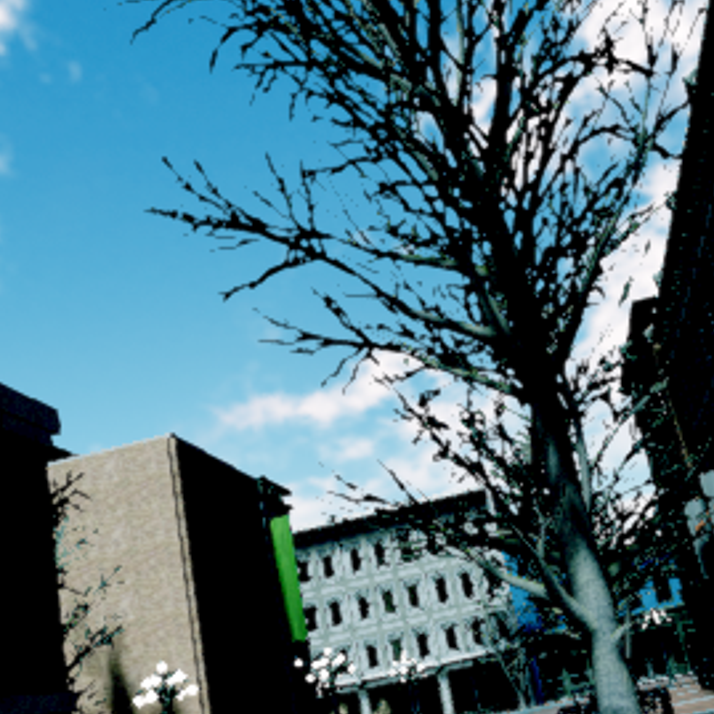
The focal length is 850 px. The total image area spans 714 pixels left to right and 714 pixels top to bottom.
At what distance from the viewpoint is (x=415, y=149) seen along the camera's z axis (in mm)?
6465

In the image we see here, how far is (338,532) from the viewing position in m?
53.2

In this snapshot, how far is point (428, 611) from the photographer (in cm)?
4996

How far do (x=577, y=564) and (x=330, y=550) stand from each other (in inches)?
1888

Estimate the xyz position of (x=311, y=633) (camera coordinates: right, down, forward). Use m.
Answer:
(-2.69, 17.39, 51.57)

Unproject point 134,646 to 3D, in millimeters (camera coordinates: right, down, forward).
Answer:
(-6925, 9295, 26843)

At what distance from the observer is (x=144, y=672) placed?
26.5m

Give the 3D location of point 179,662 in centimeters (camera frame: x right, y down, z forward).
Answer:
(-546, 966, 2627)

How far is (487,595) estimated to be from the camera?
1950 inches

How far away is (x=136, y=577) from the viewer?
2763 cm

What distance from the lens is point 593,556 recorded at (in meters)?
6.46

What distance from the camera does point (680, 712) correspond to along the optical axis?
2095cm

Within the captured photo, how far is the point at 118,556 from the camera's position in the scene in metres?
28.1
